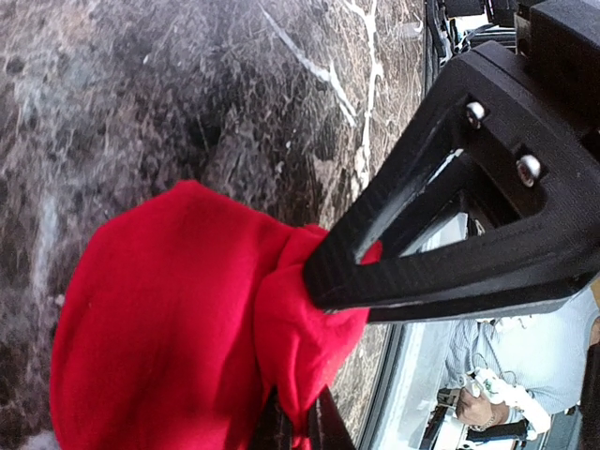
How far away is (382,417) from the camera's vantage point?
0.233 m

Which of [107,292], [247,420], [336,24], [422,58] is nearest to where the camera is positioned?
[107,292]

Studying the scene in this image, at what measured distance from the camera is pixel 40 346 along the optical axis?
0.141ft

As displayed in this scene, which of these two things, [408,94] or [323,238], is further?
[408,94]

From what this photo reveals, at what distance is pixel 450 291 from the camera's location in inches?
2.50

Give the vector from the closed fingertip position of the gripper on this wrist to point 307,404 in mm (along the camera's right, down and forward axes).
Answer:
(2, -6, -17)

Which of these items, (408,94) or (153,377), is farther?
(408,94)

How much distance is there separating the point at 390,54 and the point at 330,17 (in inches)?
3.27

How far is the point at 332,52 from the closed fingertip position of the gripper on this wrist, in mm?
129

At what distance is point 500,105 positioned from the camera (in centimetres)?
6.5

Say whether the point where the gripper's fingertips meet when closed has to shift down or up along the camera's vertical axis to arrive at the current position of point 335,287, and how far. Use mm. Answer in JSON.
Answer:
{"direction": "up", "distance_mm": 37}

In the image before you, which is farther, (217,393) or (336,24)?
(336,24)

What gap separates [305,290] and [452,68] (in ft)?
0.246

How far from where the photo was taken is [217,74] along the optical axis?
0.074 m

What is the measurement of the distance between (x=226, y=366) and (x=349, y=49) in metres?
0.139

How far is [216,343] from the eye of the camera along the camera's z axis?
7.4 centimetres

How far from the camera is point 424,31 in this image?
0.921ft

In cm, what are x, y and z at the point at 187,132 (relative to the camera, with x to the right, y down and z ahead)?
(-2.4, -2.1, 6.9)

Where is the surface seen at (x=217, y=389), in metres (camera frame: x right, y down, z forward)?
(-0.019, 0.041, 0.073)

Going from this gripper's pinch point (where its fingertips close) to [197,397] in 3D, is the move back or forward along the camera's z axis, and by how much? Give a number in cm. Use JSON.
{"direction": "back", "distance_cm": 2.1}

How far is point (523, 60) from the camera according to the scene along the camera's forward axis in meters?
0.064

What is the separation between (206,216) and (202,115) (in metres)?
0.024

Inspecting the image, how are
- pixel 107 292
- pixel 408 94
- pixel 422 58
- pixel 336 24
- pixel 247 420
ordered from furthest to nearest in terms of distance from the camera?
pixel 422 58, pixel 408 94, pixel 336 24, pixel 247 420, pixel 107 292

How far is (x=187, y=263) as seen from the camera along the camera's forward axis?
70 mm

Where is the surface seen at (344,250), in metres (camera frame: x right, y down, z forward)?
(0.013, 0.006, 0.082)

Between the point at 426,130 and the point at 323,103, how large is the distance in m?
0.050

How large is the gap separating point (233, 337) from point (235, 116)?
0.188ft
